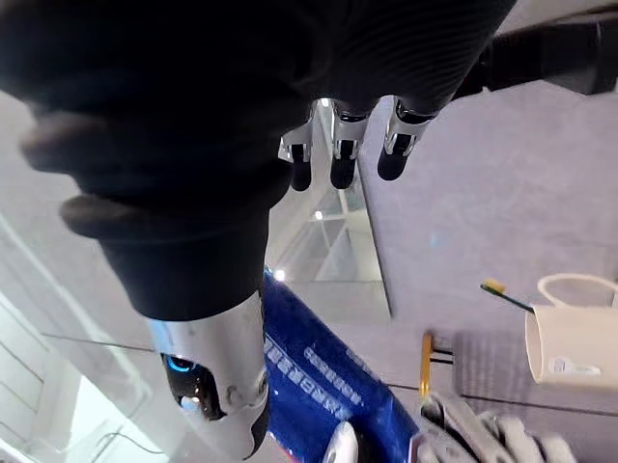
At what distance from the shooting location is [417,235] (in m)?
0.45

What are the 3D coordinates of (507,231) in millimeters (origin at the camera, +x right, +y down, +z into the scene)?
(281, -16, 396)

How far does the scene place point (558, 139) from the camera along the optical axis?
32.0 centimetres

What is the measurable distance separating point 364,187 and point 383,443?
333 mm

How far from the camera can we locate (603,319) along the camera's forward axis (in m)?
0.28

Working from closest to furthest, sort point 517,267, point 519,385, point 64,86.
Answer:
point 64,86, point 517,267, point 519,385

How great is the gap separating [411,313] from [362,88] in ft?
1.75

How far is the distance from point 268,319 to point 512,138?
0.36m

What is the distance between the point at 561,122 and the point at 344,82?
37.4 centimetres

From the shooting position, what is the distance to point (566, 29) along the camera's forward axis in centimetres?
22.4

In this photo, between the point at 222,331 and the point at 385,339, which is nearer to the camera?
the point at 222,331

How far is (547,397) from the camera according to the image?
0.55 m

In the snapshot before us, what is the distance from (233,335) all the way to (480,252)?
0.45 meters

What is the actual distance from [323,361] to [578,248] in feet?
1.35

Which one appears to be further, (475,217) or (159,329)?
(475,217)

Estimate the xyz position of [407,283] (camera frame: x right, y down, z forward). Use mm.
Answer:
(186, 70, 506)

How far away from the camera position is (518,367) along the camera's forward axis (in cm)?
53.2

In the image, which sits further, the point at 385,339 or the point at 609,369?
the point at 385,339

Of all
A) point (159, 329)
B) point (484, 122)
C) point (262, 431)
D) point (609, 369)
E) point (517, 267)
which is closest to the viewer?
point (159, 329)

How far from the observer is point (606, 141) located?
0.994ft

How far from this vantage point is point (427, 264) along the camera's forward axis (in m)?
0.47

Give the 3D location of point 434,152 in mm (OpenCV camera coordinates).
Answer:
(171, -116, 373)

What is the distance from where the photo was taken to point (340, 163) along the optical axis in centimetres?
17.4
